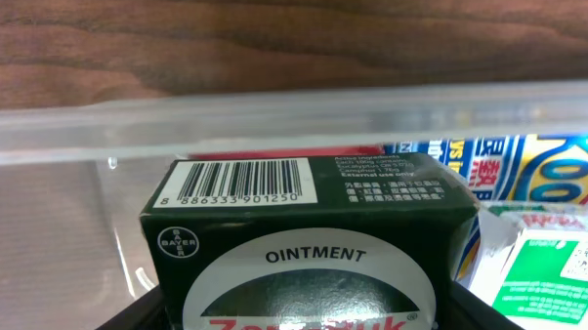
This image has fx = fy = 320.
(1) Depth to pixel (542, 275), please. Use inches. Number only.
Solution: 4.0
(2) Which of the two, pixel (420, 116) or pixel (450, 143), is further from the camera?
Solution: pixel (420, 116)
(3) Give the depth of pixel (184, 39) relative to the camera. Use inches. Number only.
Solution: 5.1
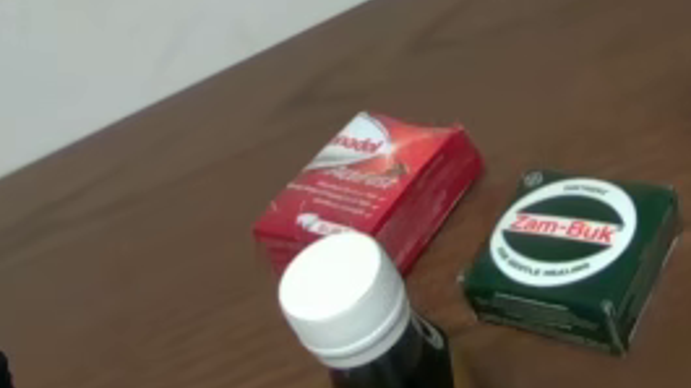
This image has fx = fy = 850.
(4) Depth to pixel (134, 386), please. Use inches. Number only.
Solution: 16.3
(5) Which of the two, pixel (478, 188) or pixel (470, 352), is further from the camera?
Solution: pixel (478, 188)
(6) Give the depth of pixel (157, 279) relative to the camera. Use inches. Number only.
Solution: 18.6
